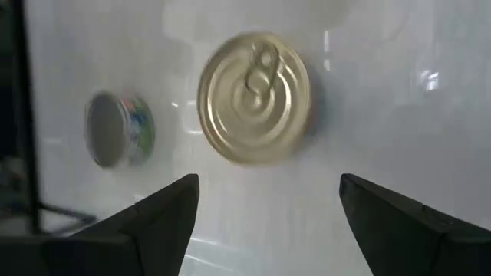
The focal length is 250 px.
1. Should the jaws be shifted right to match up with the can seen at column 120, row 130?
No.
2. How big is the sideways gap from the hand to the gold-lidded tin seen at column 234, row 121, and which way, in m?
0.019 m left, approximately.
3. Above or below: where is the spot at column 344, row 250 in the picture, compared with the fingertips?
In the picture, the spot at column 344, row 250 is below the fingertips.
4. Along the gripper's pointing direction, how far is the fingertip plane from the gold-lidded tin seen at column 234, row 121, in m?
The gold-lidded tin seen at column 234, row 121: 0.067 m.
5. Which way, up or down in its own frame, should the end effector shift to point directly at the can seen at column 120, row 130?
Go down.
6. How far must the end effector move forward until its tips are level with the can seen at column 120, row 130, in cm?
Looks like 14.4 cm.
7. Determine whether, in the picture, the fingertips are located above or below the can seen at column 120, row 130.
In the picture, the fingertips are below the can seen at column 120, row 130.
